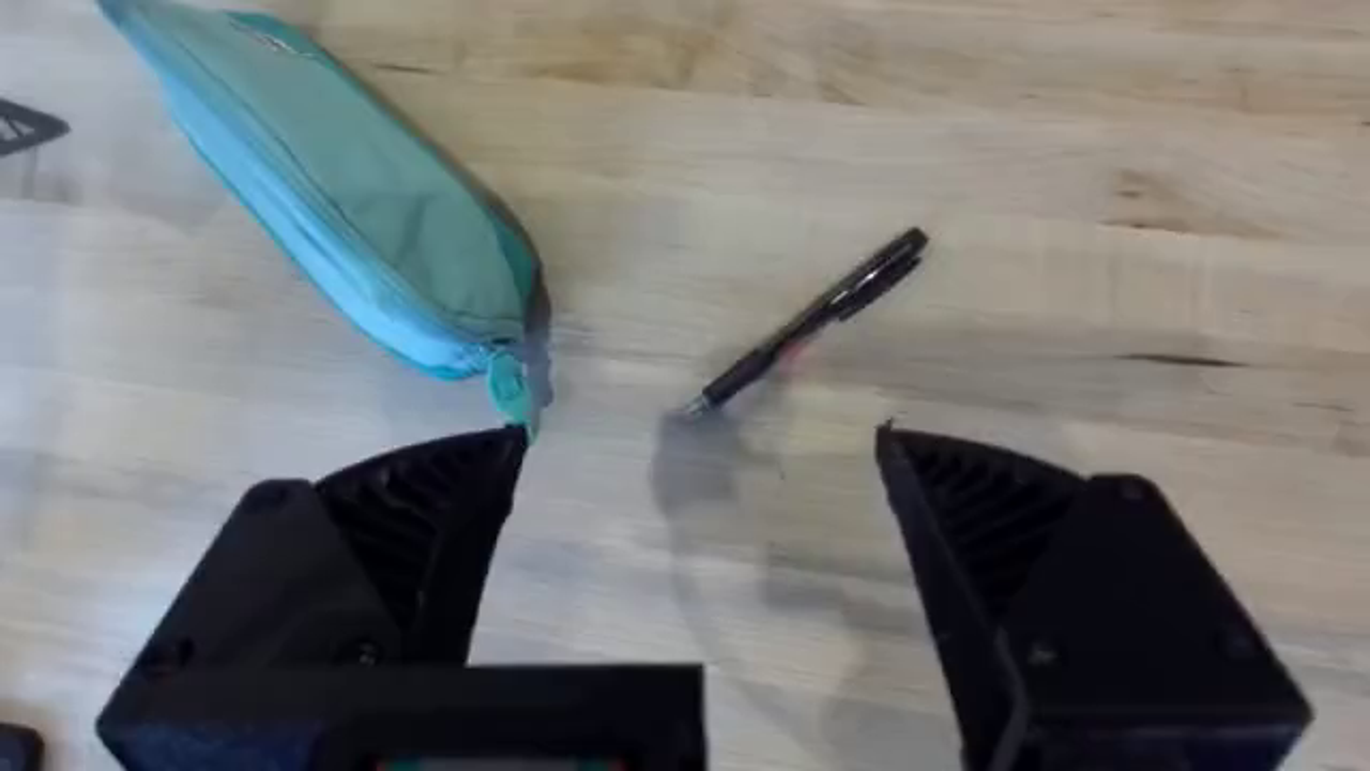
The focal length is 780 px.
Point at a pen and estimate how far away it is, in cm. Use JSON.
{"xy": [814, 322], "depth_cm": 37.2}
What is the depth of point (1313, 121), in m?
0.35
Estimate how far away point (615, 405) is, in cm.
39.1
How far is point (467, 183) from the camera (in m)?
0.38
